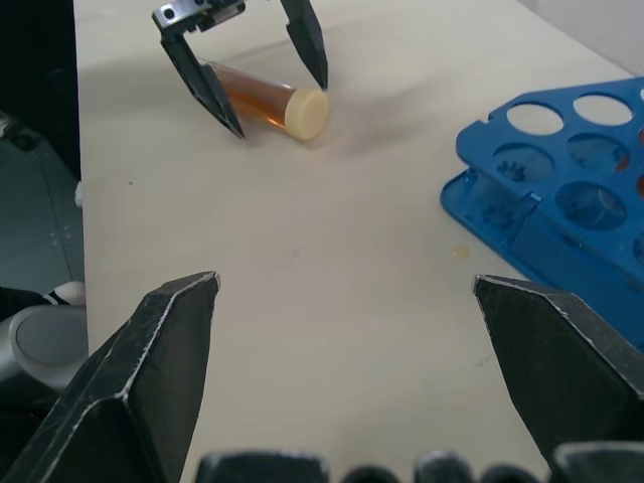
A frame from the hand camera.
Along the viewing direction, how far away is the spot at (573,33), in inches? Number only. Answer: 13.9
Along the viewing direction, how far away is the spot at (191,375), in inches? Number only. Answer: 3.0
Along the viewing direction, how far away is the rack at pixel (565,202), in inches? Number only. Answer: 7.3
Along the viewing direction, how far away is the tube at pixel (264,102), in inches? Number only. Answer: 10.5
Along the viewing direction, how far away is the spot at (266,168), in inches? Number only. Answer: 10.7
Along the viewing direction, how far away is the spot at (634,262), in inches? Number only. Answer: 6.1
